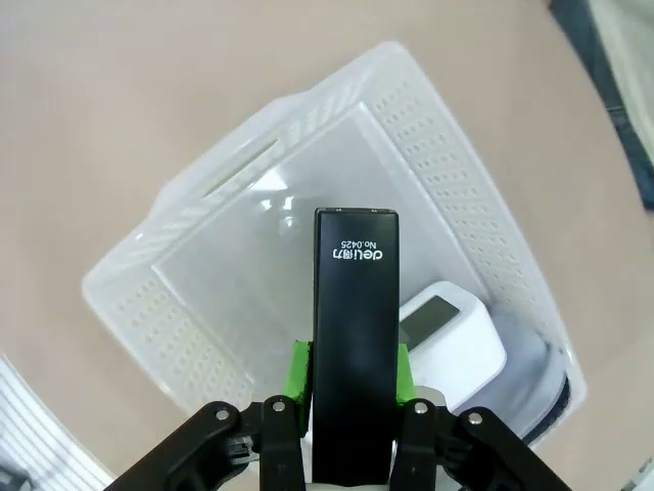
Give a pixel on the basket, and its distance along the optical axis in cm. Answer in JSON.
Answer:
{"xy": [451, 153], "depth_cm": 19.8}

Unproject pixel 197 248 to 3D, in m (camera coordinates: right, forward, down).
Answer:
(-0.090, 0.245, -0.005)

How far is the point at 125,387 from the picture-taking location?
253mm

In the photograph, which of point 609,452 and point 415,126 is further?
point 609,452

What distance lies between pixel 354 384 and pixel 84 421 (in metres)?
0.29

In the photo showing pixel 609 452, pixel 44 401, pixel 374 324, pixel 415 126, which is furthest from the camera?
pixel 609 452

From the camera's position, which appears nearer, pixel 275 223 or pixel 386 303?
pixel 386 303

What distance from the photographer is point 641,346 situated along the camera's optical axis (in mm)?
324

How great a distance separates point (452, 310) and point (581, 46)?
30.8cm

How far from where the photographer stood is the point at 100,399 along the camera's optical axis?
0.826 feet

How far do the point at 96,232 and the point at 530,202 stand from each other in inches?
13.52

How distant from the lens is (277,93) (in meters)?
0.24

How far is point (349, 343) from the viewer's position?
4.35 inches

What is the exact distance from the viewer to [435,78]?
0.25 metres

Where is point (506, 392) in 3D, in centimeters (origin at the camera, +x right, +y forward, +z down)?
(12.1, 21.8, 9.3)

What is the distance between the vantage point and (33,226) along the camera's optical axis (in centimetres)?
22.5

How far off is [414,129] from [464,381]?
0.16m

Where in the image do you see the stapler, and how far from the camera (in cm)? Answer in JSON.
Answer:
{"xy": [355, 337], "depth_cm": 11.1}

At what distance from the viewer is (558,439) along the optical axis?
32.4 centimetres
